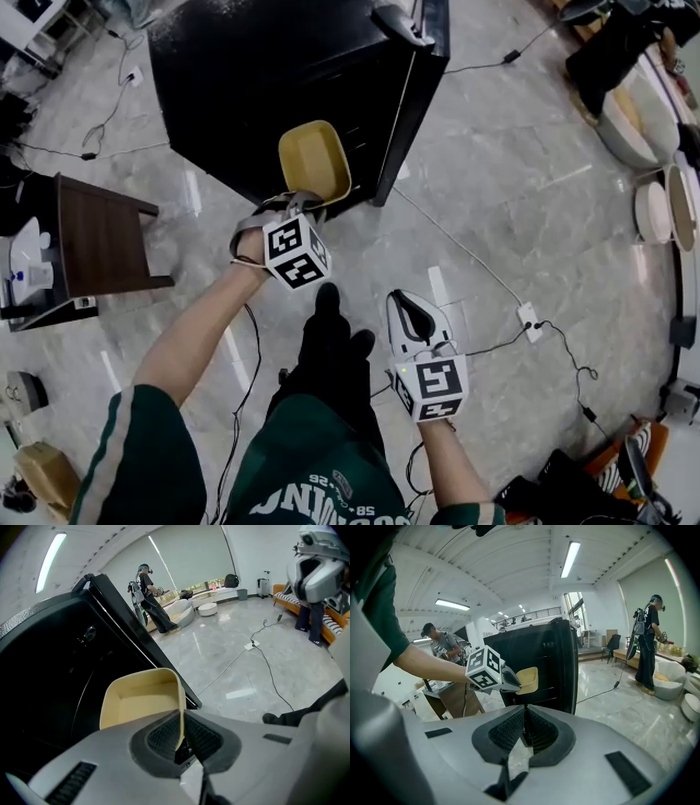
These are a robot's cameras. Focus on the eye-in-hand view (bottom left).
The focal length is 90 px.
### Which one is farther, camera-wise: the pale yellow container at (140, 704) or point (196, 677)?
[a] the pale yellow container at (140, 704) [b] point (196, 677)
b

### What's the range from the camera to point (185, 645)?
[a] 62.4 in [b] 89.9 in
a

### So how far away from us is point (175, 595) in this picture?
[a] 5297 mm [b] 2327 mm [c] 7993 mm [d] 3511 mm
b

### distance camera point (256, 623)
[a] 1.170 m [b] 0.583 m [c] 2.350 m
a

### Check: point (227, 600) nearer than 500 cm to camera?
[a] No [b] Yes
b

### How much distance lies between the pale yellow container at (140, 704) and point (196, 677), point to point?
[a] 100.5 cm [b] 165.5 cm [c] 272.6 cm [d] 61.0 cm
a

